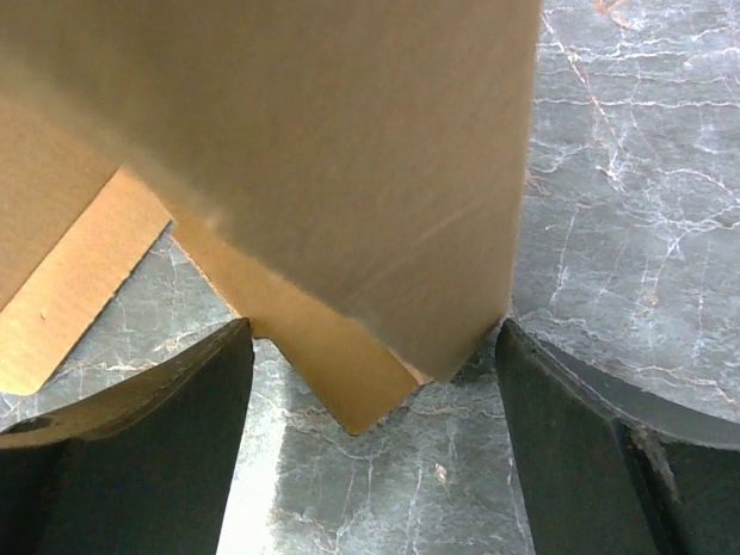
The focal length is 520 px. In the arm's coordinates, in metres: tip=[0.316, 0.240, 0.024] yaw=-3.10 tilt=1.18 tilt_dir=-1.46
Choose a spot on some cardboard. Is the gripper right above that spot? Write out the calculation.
Cardboard: at (18, 233)
Where the gripper would land: (383, 336)
Gap right in the image: about -0.101 m
Gap up in the image: about 0.027 m
Image right, in the arm's axes = (cos(yaw), sin(yaw)) = (cos(-3.10), sin(-3.10)) = (-0.999, -0.042)
Image up, in the arm's axes = (-sin(yaw), cos(yaw)) = (0.042, -0.999)
Move = gap right * image right + gap up * image up = -0.101 * (-0.999, -0.042) + 0.027 * (0.042, -0.999) = (0.102, -0.023) m
Target = tip + move = (0.316, 0.240) + (0.102, -0.023) = (0.418, 0.217) m
Distance to move = sqrt(0.102^2 + (-0.023)^2) = 0.105 m
Lined up (within 0.02 m)? 0.105 >= 0.02, so no
